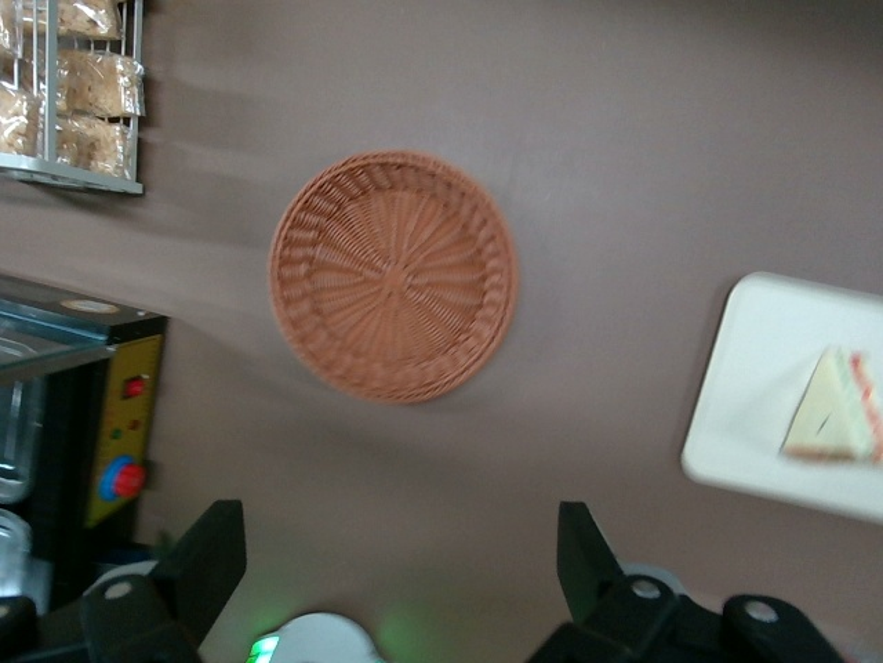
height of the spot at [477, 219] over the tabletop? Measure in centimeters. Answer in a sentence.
It's 3.7 cm up.
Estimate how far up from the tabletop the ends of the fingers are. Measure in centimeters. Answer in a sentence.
The tips are 52.6 cm up.
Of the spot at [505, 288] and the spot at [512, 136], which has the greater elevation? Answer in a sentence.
It's the spot at [505, 288].
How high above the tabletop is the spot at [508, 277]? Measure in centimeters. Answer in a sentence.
Its height is 4.8 cm.
